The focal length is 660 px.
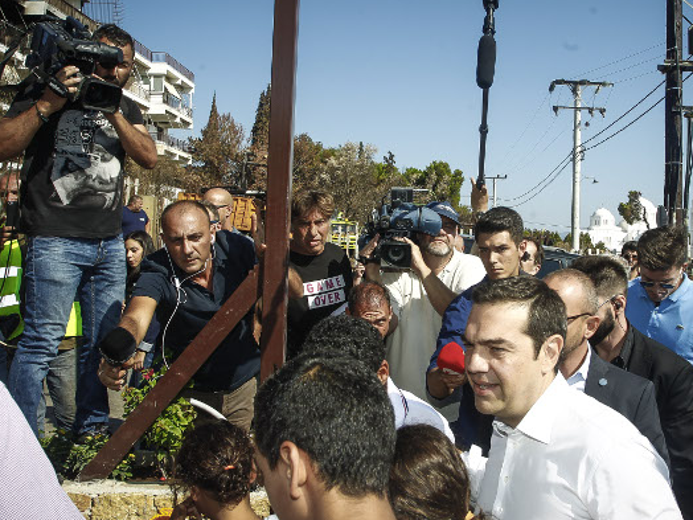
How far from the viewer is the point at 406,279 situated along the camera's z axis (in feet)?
15.0

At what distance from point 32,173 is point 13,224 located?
10.5 inches

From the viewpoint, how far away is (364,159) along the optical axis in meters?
40.7

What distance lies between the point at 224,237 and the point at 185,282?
424 millimetres

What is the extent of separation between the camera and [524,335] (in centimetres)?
204

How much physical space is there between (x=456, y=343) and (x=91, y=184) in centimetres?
202

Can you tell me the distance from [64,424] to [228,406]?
5.27 feet

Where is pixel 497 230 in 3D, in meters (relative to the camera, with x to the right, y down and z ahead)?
(0.93, -0.18, 4.01)

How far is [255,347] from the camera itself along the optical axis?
158 inches

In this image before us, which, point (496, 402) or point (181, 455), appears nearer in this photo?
point (496, 402)

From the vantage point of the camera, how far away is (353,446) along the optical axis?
1.50 metres

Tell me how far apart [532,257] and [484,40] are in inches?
103

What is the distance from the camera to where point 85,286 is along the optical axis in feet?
12.1

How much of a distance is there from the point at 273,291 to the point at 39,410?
1.56 metres

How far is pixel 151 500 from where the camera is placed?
3307mm

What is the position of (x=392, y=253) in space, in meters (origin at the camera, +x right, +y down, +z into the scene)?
(0.30, -0.04, 4.22)

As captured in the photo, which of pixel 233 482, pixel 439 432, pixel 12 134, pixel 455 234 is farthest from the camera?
pixel 455 234

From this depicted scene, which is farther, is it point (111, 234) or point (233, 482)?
point (111, 234)

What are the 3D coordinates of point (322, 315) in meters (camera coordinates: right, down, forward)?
(-0.15, 0.36, 4.39)

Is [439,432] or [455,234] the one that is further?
[455,234]

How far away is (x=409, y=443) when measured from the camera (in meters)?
1.80

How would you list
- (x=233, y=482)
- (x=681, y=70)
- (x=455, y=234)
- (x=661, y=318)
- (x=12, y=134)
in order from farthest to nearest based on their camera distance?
(x=681, y=70), (x=455, y=234), (x=661, y=318), (x=12, y=134), (x=233, y=482)

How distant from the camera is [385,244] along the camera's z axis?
13.8 feet
